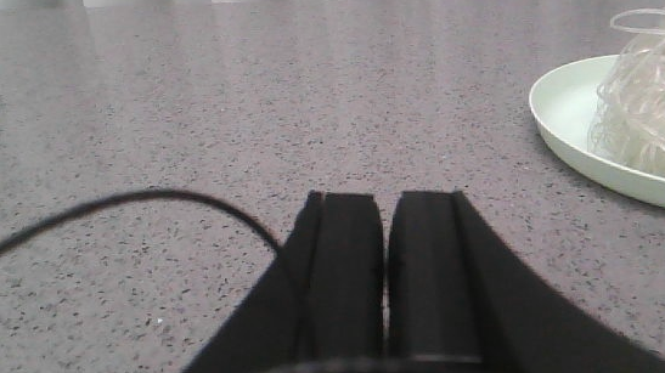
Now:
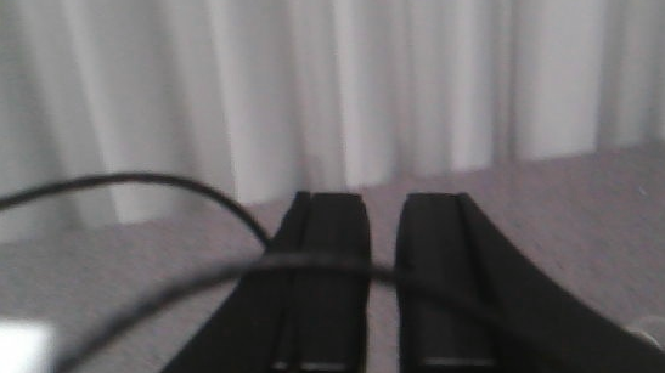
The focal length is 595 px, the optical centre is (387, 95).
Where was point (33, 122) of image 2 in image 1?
out of view
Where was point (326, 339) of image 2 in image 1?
on the gripper
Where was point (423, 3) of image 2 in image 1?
out of view
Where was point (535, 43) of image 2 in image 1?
out of view
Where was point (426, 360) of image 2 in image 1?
on the gripper
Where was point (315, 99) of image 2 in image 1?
out of view
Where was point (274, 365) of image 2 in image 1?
on the gripper
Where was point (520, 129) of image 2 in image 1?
out of view
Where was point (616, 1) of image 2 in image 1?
out of view
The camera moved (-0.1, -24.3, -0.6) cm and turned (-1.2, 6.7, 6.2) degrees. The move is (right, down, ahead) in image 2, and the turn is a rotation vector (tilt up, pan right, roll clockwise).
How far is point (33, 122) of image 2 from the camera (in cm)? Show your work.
In image 1: out of view, so can't triangulate
Depth ≈ 63.7 cm
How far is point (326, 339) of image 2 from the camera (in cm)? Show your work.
In image 1: it moves with the camera, so can't triangulate
Depth ≈ 7.5 cm
